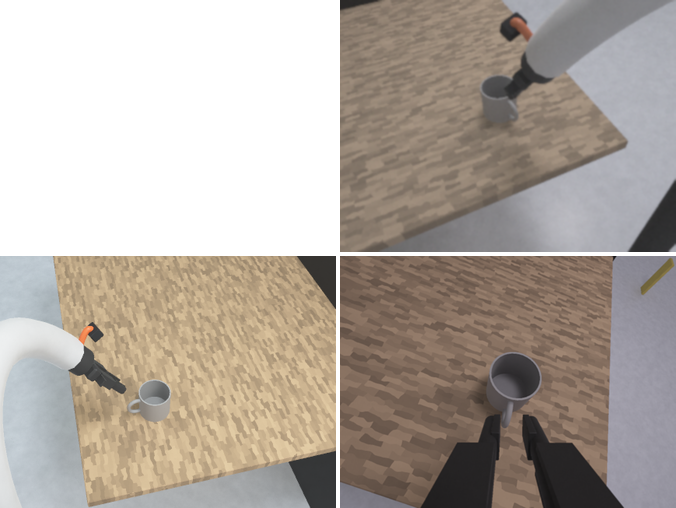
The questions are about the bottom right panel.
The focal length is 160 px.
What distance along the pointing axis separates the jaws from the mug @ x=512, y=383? 178 mm
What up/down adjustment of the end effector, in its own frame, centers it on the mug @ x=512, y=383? up 15 mm
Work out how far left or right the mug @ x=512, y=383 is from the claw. right 10 mm
